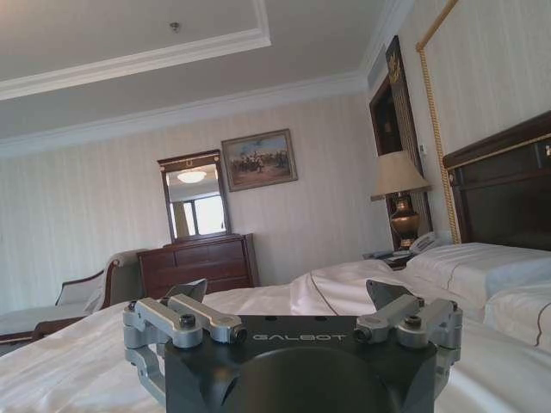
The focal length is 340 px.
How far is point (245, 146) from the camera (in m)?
3.743
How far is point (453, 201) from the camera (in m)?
2.041
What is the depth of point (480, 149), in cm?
157.6
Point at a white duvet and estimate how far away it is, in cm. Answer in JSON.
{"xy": [75, 370], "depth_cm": 95.2}
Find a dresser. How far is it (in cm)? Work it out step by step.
Pixel: (222, 260)
Opposite edges: (142, 274), (254, 258)
Apparent size = √((254 - 142)² + (274 - 258)²) = 113 px
Actual size ≈ 113.2 cm
Depth = focal length × actual size / apparent size = 340 × 113.2 / 113 = 340.6 cm
